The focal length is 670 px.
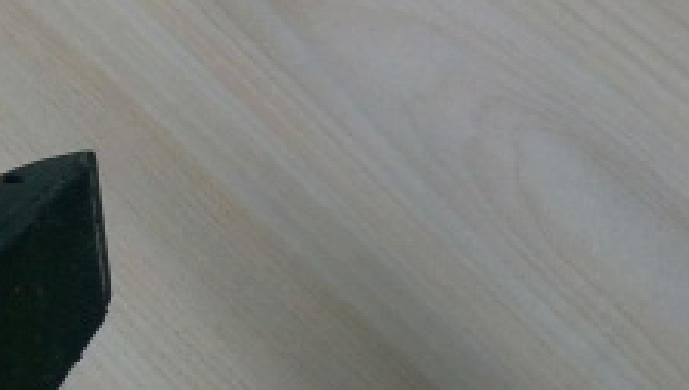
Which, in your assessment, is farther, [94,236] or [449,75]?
[449,75]

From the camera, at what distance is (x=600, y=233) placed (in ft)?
0.603

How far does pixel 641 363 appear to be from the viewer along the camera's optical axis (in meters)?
0.176

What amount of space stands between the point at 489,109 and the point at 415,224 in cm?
4.0

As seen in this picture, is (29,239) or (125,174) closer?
(29,239)

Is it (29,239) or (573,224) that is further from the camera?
(573,224)

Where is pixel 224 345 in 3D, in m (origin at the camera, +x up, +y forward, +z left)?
(-0.037, 0.174, 0.030)

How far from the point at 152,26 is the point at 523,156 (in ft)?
0.370

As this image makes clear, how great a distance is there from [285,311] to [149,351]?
35mm

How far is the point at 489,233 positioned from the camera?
0.183 metres

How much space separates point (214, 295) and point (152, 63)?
68 mm

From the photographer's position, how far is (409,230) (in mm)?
182

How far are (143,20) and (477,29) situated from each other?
0.098 metres

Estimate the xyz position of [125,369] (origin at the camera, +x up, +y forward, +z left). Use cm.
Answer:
(-4.3, 17.2, 5.4)

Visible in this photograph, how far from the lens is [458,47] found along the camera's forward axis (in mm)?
195

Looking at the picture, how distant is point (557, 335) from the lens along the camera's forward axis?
177mm

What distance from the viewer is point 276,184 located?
7.24 inches

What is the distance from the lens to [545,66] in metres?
0.194

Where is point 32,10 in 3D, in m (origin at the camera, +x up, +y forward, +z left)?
(0.053, 0.193, 0.090)

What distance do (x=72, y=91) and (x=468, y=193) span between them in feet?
0.373

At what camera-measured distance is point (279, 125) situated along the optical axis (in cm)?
18.7
